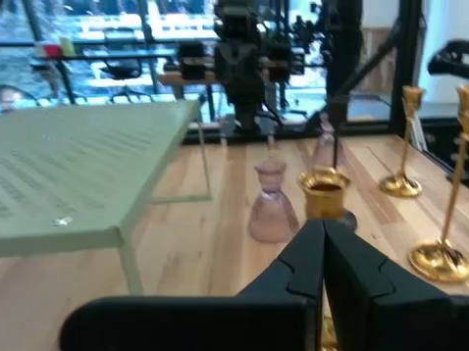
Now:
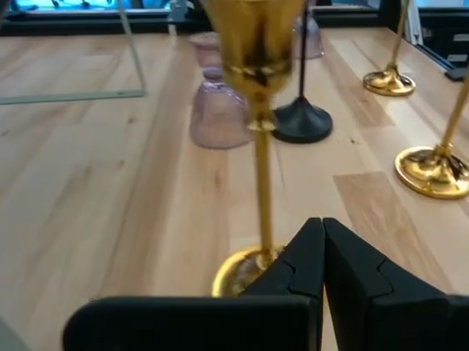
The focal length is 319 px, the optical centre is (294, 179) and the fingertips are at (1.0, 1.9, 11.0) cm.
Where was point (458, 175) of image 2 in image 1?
[458, 264]
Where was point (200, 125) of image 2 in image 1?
[256, 223]
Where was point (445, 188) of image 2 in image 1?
[449, 275]
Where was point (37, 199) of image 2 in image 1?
[145, 282]
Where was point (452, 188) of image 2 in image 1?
[455, 275]
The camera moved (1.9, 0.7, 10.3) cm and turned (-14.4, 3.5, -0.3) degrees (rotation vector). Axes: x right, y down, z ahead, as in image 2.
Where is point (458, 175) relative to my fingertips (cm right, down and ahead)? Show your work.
In image 1: (458, 264)
Lens distortion: small
Without the rotation = (458, 264) rotated by (14.4, -3.5, 0.3) degrees = (429, 181)
Shift in x = 429 - 458 = -29 px
Pixels from centre = 429 - 294 = 135 px
Depth = (focal length · move right - pixels from centre · move ahead) / shift = (319 · 1.9 - 135 · 10.3) / (-29) = (606.1 - 1390.5) / (-29) = -784.4 / (-29) = 27.0 cm
Right of the camera = (x - centre x) · depth / focal length = (458 - 294) · 27.0 / 319 = 13.9 cm
Down from the camera = (y - centre y) · depth / focal length = (175 - 179) · 27.0 / 319 = -0.3 cm
Offset = (right, down, depth) - fingertips = (13.9, -0.3, 27.0) - (1.0, 1.9, 11.0) = (12.9, -2.2, 16.0) cm
Would the fingertips close on that exact spot? no
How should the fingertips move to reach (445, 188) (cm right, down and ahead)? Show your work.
In image 1: (449, 275)
Lens distortion: small
Without the rotation = (449, 275) rotated by (14.4, -3.5, 0.3) degrees = (419, 191)
Shift in x = 419 - 445 = -26 px
Pixels from centre = 419 - 294 = 125 px
Depth = (focal length · move right - pixels from centre · move ahead) / shift = (319 · 1.9 - 125 · 10.3) / (-26) = (606.1 - 1287.5) / (-26) = -681.4 / (-26) = 26.2 cm
Right of the camera ≈ 12.6 cm
Down from the camera ≈ 0.8 cm
Offset = (right, down, depth) - fingertips = (12.6, 0.8, 26.2) - (1.0, 1.9, 11.0) = (11.6, -1.1, 15.2) cm
Would the fingertips close on that exact spot? no
